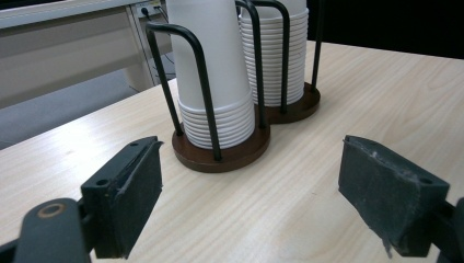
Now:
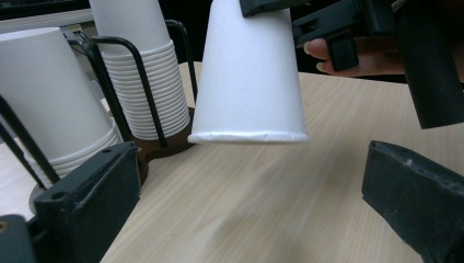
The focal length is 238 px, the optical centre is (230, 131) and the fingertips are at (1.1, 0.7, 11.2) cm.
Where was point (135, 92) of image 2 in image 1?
[275, 57]
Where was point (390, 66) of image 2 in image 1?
out of view
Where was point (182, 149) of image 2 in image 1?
[300, 118]
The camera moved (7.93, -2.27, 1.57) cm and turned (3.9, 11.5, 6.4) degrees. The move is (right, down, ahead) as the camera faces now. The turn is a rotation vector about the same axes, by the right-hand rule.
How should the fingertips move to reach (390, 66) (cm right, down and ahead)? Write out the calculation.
In image 1: out of view, so can't triangulate
Depth ≈ 17.8 cm
Right of the camera = (x − centre x) × depth / focal length = (390 − 230) × 17.8 / 238 = 12.0 cm
Down from the camera = (y − centre y) × depth / focal length = (66 − 131) × 17.8 / 238 = -4.9 cm
Offset = (right, down, depth) − fingertips = (12.0, -4.9, 17.8) − (1.1, 0.7, 11.2) = (10.9, -5.6, 6.6) cm
If I closed now, would that point be between the fingertips? no
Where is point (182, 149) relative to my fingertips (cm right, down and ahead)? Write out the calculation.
In image 1: (300, 118)
Lens distortion: small
Without the rotation = (300, 118) rotated by (-3.9, -11.5, -6.4) degrees = (249, 130)
Shift in x = 249 − 182 = 67 px
Pixels from centre = 249 − 230 = 19 px
Depth = (focal length × move right − pixels from centre × move ahead) / shift = (238 × 7.93 − 19 × 1.57) / 67 = (1887.34 − 29.83) / 67 = 1857.51 / 67 = 27.7 cm
Right of the camera = (x − centre x) × depth / focal length = (182 − 230) × 27.7 / 238 = -5.6 cm
Down from the camera = (y − centre y) × depth / focal length = (149 − 131) × 27.7 / 238 = 2.1 cm
Offset = (right, down, depth) − fingertips = (-5.6, 2.1, 27.7) − (1.1, 0.7, 11.2) = (-6.7, 1.4, 16.5) cm
If I closed now, would that point be between the fingertips? no
